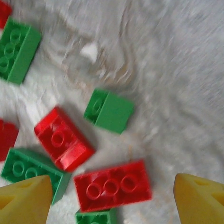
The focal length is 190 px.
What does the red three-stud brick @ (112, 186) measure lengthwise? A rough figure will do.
Estimated 6 centimetres.

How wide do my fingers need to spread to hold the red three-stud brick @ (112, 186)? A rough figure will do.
Somewhere near 3 centimetres.

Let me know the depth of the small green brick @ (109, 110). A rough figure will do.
That's 16 centimetres.

